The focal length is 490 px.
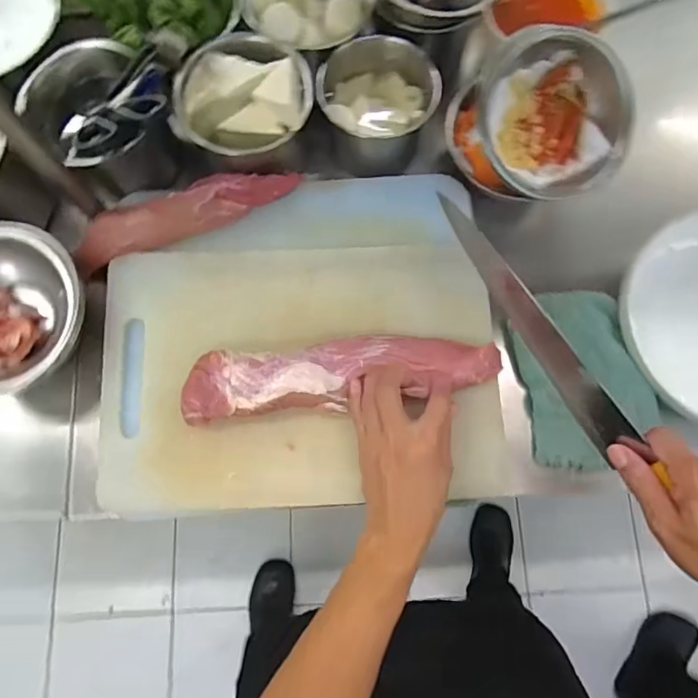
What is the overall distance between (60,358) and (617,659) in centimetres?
148.9

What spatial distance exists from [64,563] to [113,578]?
129 mm

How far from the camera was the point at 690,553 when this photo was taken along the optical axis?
0.346m

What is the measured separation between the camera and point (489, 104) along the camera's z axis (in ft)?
1.575

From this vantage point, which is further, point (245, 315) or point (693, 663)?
point (693, 663)

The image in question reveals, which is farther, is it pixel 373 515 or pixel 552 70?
pixel 552 70

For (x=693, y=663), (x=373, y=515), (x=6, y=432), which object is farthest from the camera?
(x=6, y=432)

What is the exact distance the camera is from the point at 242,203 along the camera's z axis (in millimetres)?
514

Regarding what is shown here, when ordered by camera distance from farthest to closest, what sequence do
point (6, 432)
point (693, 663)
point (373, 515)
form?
point (6, 432) > point (693, 663) > point (373, 515)

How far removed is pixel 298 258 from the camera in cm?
52.7

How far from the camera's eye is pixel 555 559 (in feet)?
4.536

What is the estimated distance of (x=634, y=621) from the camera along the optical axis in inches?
49.87

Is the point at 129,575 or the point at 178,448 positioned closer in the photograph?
the point at 178,448

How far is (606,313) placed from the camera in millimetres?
509

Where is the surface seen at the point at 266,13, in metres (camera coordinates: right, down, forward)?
(-0.086, -0.349, 0.512)

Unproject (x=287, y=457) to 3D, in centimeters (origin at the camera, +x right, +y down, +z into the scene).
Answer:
(-6.1, 10.6, 48.2)

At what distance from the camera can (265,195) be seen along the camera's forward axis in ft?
1.666

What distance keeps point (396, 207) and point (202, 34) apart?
0.262 metres

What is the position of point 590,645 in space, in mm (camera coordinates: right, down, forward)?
(643, 788, 1307)

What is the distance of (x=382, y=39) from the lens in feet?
1.603

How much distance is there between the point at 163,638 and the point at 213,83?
4.340 feet

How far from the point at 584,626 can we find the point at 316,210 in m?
1.378

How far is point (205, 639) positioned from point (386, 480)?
3.835 feet
